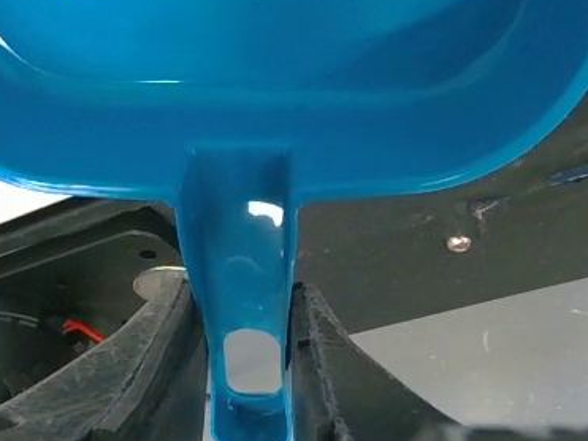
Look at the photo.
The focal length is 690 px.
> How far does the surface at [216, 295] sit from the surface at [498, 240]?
Approx. 0.156 meters.
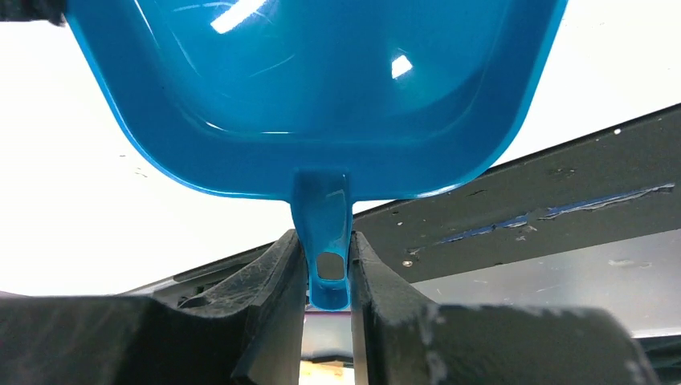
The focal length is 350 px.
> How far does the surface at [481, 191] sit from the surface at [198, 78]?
Approx. 0.163 meters.
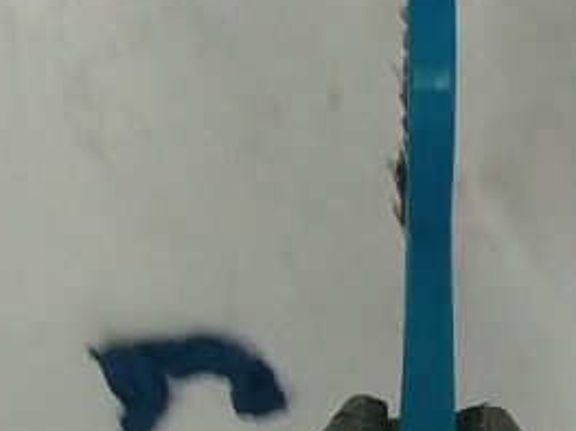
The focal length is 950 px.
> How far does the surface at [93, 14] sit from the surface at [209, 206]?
Approx. 0.072 meters.
